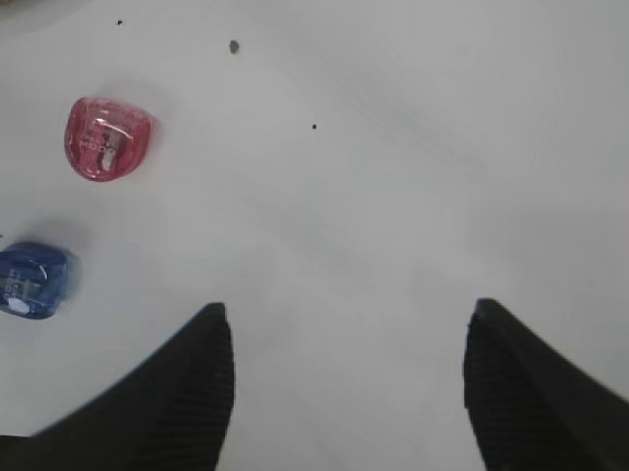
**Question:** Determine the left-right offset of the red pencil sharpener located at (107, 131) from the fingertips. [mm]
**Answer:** That's 116 mm to the left.

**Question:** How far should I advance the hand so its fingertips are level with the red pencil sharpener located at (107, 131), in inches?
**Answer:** Close to 6.4 in.

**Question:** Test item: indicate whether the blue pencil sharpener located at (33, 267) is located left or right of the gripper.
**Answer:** Left, as far as I can tell.

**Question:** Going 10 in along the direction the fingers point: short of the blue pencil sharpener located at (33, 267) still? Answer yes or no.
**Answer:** no

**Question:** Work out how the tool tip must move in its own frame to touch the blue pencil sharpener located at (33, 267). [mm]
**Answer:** Move the gripper 161 mm to the left, 73 mm down and 147 mm forward.

